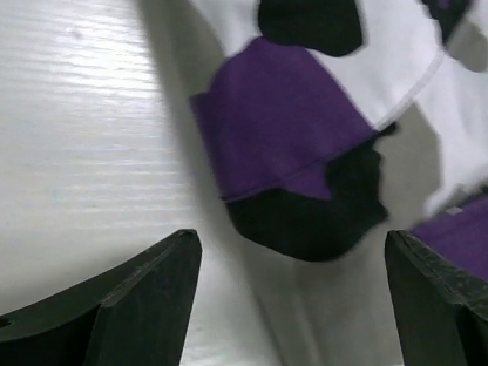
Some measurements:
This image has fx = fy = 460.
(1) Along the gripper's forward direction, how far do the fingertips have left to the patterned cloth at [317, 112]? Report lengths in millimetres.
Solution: Roughly 41 mm
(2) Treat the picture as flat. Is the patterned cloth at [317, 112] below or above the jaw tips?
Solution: Above
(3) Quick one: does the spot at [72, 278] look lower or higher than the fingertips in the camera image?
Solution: Lower
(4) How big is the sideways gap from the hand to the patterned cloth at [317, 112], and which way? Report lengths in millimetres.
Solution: 9 mm right
